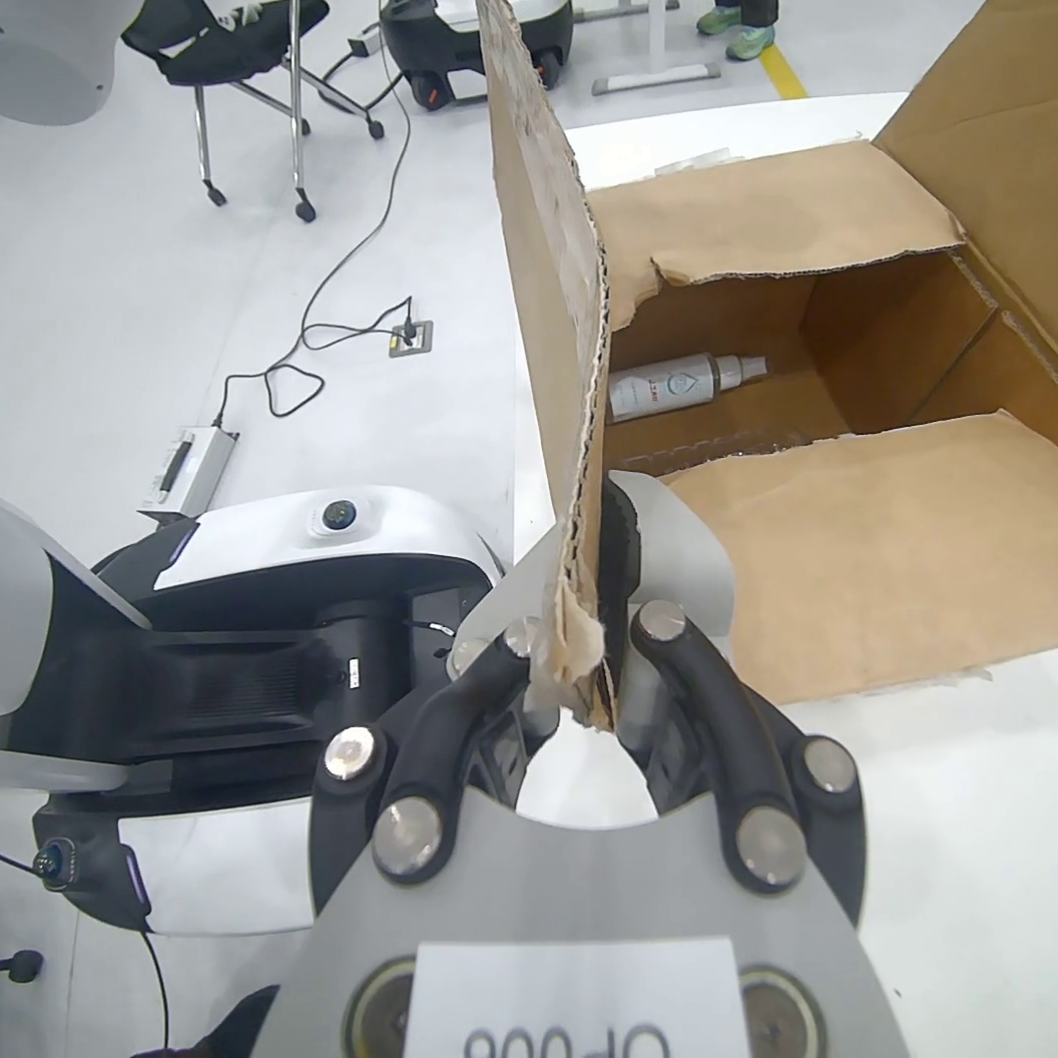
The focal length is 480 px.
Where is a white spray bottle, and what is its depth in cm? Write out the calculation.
Pixel: (677, 382)
Edge pixels: (682, 358), (693, 406)
Size in pixels = √((693 − 682)² + (406 − 358)²) = 49 px
True size ≈ 3.8 cm
Distance = focal length × true size ÷ size in pixels = 480 × 3.8 ÷ 49 = 37.2 cm
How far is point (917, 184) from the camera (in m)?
0.261
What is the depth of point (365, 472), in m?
1.128
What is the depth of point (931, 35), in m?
1.710
